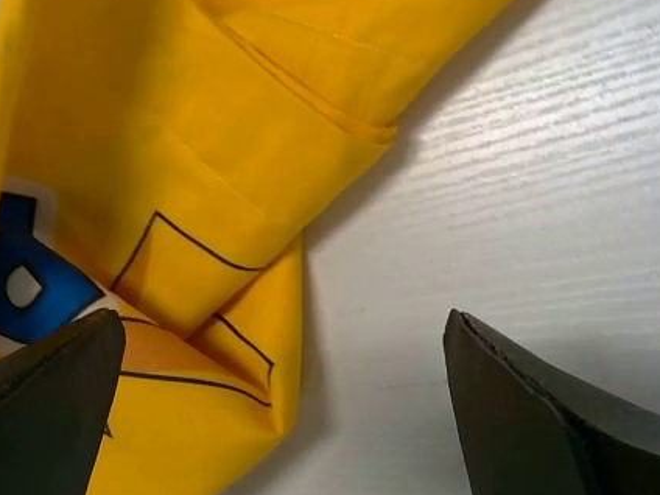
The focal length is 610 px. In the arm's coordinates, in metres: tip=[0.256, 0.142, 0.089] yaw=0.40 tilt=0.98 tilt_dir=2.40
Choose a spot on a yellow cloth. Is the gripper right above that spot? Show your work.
Yellow cloth: pixel (212, 49)
Going straight down, the gripper lands at: (407, 300)
Gap right in the picture ~ -0.054 m
Gap up in the picture ~ 0.086 m
Picture right, in the arm's axes = (cos(yaw), sin(yaw)) = (cos(0.40), sin(0.40)) = (0.921, 0.389)
Picture up, in the arm's axes = (-sin(yaw), cos(yaw)) = (-0.389, 0.921)
Move = gap right * picture right + gap up * picture up = -0.054 * (0.921, 0.389) + 0.086 * (-0.389, 0.921) = (-0.083, 0.058) m
Goal = tip + move = (0.256, 0.142) + (-0.083, 0.058) = (0.173, 0.200) m
Length of the move = sqrt((-0.083)**2 + 0.058**2) = 0.101 m
Lined up (within 0.02 m)? 0.101 >= 0.02, so no
